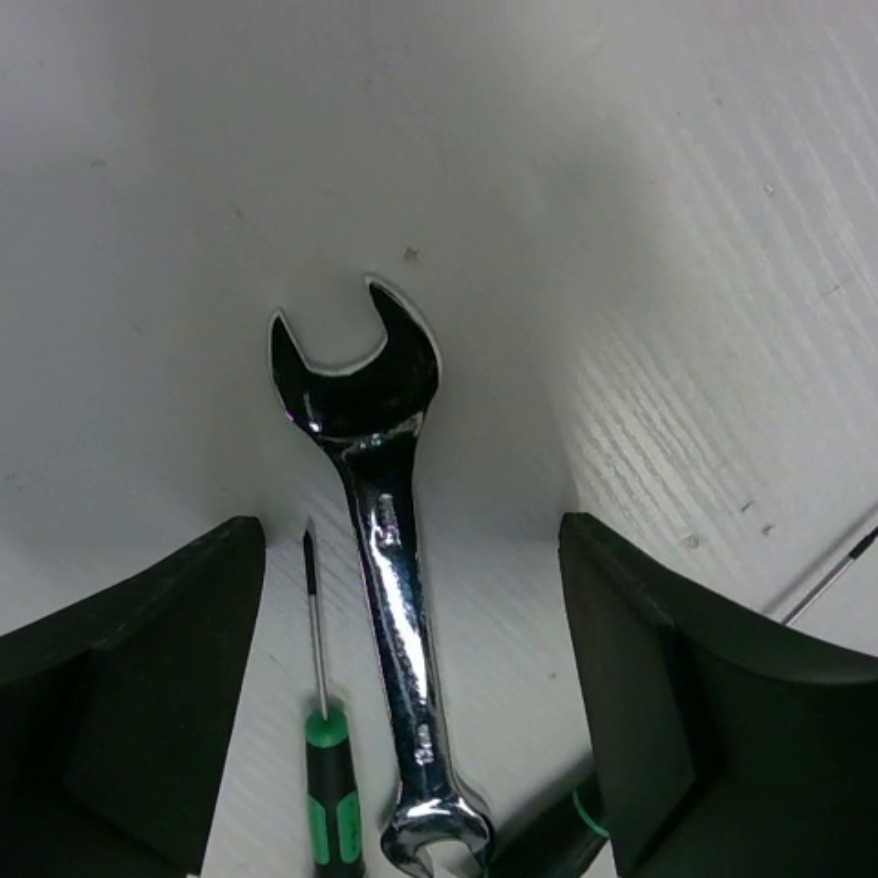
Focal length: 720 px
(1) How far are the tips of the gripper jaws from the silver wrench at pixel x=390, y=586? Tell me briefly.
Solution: Something like 1.3 centimeters.
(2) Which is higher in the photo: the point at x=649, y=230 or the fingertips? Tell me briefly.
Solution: In the photo, the point at x=649, y=230 appears higher than the fingertips.
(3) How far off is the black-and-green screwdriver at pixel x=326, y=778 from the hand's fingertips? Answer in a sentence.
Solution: I estimate 6.5 centimeters.
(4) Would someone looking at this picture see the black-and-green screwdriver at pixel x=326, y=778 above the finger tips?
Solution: No.
